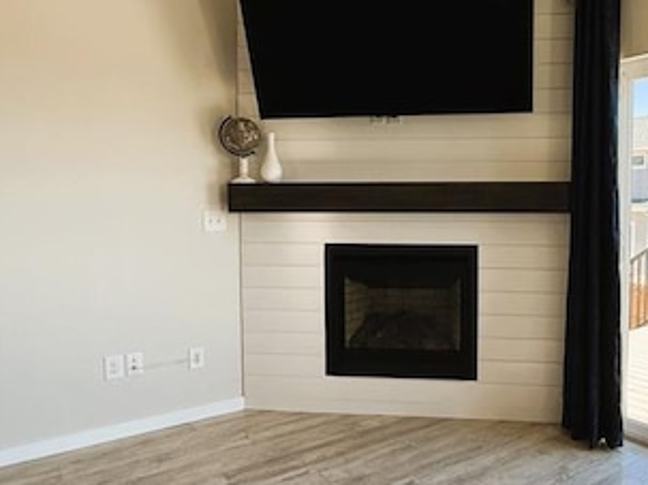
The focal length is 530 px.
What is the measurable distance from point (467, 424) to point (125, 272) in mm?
1968

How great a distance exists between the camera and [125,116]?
2.98 meters

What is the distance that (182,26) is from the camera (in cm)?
309

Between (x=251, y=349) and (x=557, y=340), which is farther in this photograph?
(x=251, y=349)

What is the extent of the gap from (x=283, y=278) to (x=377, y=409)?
0.94 meters

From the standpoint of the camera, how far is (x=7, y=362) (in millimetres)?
2810

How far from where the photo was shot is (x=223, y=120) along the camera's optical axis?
10.5ft

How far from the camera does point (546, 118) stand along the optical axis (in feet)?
8.91

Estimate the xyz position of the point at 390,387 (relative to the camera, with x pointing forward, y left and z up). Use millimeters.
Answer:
(3130, -423, -850)

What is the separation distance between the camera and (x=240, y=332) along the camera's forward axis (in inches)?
132

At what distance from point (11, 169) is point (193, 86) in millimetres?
920

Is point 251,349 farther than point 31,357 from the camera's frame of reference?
Yes

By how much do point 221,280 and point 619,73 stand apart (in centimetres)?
245

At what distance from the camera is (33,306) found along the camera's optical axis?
9.34 feet

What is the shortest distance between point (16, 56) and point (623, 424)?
3.37 m

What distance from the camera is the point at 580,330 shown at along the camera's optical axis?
254cm

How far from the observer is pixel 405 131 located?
3.00 metres

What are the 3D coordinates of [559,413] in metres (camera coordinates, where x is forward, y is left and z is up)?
(2.79, -1.33, -0.97)

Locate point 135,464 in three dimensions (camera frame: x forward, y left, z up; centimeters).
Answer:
(276, 80, -102)

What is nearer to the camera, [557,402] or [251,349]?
[557,402]

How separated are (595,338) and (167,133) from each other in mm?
2467
